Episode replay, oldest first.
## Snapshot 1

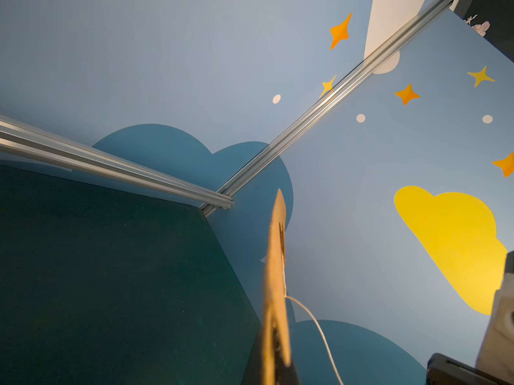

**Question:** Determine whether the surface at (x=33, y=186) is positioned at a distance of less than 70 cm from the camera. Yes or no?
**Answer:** yes

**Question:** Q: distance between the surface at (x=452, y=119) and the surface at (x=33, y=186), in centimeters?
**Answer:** 90.1

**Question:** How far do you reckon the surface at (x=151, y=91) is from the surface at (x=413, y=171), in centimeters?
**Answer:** 64.1

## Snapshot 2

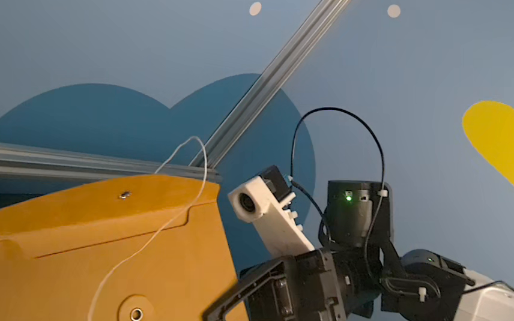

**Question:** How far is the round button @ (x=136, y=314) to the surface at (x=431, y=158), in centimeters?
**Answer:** 56.7

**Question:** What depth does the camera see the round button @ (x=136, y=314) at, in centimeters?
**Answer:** 29.7

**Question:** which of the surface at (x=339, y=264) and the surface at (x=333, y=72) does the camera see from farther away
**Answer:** surface at (x=333, y=72)

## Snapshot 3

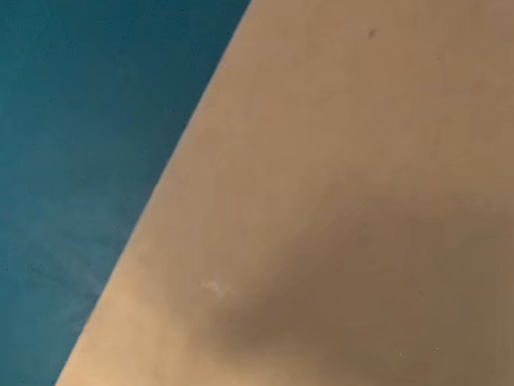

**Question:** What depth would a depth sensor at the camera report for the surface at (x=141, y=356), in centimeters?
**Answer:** 13.5

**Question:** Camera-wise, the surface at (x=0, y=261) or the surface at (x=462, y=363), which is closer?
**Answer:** surface at (x=462, y=363)

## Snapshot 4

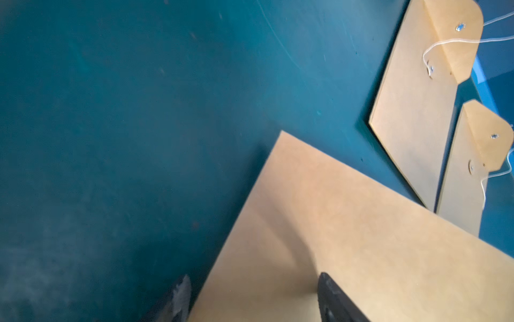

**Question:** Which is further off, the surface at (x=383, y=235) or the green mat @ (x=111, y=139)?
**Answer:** surface at (x=383, y=235)

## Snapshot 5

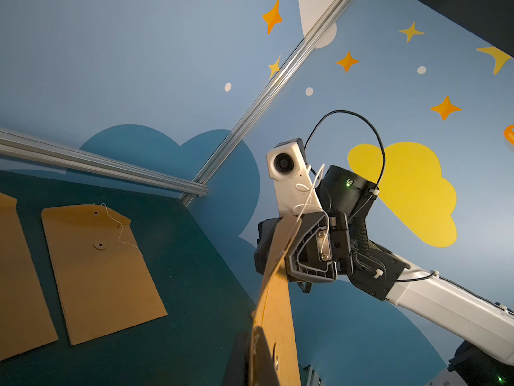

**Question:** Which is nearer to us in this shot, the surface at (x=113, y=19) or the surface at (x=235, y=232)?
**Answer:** surface at (x=113, y=19)

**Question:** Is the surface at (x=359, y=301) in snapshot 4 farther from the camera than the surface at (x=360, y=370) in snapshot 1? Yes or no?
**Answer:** no

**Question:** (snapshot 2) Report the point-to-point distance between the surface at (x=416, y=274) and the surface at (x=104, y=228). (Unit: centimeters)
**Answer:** 27.4

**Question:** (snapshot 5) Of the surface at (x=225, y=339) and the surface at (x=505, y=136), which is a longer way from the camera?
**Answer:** surface at (x=505, y=136)

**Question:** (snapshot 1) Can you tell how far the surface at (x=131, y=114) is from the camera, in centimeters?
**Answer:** 40.4

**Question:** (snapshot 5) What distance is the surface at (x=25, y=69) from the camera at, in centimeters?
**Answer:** 34.3

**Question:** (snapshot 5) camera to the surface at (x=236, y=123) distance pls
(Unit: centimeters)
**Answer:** 77.4

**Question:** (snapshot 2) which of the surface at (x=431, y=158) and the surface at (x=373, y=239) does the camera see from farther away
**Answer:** surface at (x=431, y=158)

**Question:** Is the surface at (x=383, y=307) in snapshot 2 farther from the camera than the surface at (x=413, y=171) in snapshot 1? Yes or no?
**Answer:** no

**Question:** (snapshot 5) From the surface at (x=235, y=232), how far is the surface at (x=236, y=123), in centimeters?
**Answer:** 36.1

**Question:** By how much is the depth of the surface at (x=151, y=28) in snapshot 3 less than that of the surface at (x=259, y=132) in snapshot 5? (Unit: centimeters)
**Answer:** 65.2

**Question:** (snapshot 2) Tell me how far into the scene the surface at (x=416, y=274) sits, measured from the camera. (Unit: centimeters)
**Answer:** 37.3

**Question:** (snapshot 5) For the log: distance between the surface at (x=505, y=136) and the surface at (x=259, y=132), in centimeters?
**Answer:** 64.4

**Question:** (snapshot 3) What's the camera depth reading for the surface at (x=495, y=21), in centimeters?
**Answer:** 11.5

